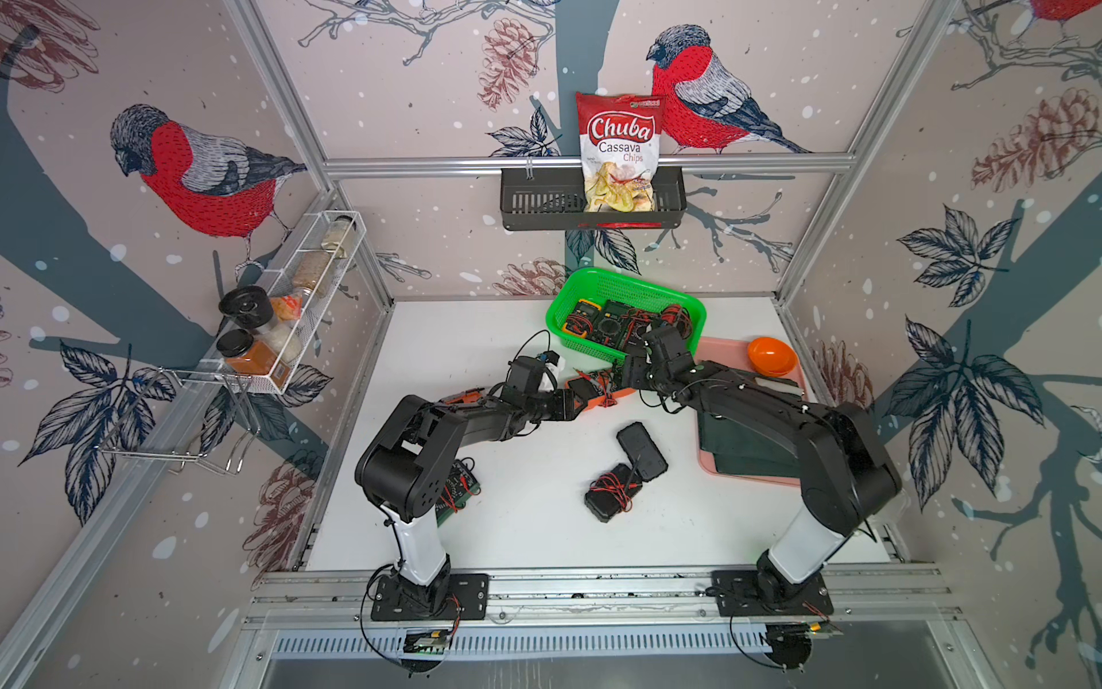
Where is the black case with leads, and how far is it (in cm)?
(612, 492), 82.0 cm
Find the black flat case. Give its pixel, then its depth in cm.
(643, 452), 88.7 cm
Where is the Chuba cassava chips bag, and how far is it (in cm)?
(621, 171), 85.1 cm
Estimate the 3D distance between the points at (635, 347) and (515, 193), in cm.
47.5
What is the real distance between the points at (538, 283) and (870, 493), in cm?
94.3
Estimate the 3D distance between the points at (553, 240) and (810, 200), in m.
0.674
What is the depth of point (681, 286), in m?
1.260
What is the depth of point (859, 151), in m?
0.912
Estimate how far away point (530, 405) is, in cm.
81.7
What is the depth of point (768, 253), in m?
1.204
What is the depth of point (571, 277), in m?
1.168
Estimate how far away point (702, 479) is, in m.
0.892
